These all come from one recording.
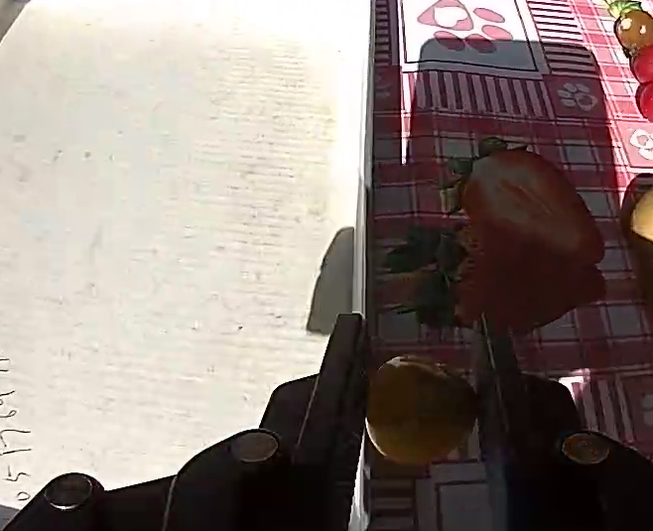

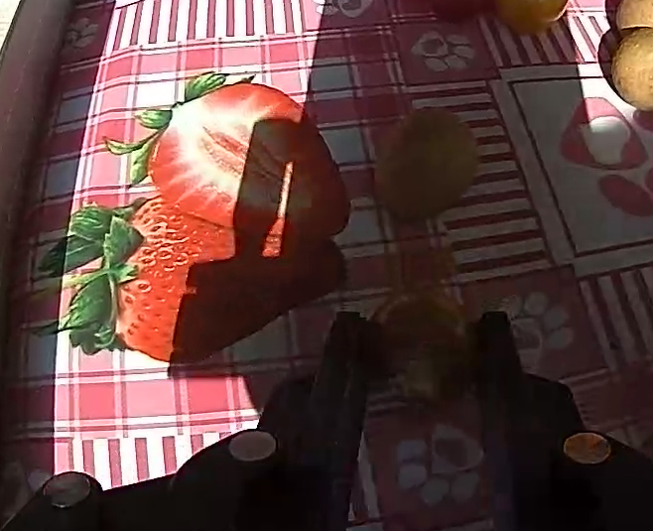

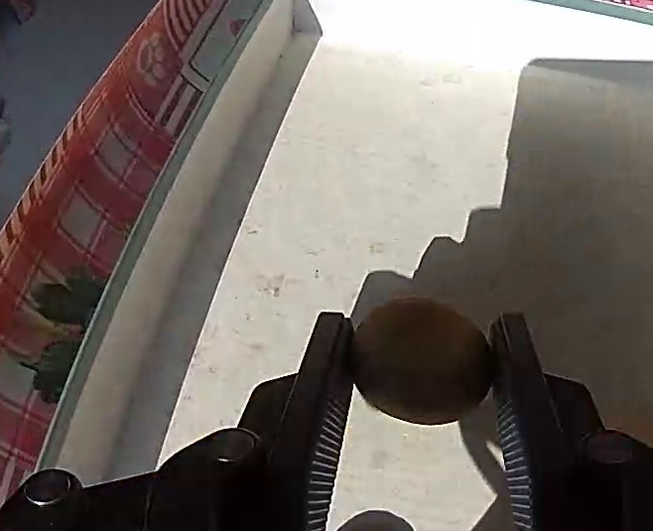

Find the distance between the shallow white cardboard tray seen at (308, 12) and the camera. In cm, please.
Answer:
approx. 24.1cm
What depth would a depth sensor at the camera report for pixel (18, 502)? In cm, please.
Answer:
approx. 7.5cm
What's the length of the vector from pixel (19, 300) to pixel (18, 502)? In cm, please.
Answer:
approx. 9.0cm
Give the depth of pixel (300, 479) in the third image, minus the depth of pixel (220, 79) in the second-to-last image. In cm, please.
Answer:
-9.6cm
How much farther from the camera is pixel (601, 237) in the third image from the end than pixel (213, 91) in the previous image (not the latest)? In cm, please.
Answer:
3.9cm
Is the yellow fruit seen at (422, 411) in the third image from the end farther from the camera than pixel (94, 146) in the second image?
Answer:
no
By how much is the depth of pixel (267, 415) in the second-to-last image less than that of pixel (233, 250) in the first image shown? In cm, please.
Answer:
11.4cm
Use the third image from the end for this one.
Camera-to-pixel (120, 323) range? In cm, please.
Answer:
approx. 19.2cm
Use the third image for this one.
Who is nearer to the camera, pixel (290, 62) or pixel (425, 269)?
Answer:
pixel (425, 269)
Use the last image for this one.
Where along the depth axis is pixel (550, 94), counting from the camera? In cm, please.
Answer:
approx. 22.1cm
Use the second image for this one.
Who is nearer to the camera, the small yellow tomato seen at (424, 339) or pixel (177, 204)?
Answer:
the small yellow tomato seen at (424, 339)
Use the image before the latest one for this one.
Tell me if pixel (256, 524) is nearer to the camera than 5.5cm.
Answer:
no
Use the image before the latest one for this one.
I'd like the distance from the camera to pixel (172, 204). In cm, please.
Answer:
approx. 15.7cm
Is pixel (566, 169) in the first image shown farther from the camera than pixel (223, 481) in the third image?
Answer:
yes
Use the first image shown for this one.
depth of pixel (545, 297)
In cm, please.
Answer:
approx. 20.1cm
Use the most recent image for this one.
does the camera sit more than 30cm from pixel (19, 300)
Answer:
no
